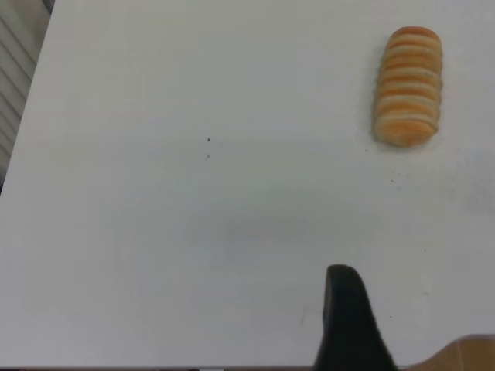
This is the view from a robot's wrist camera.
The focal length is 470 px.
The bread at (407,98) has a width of 0.062 m.
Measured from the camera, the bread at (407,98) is 0.471 m away.
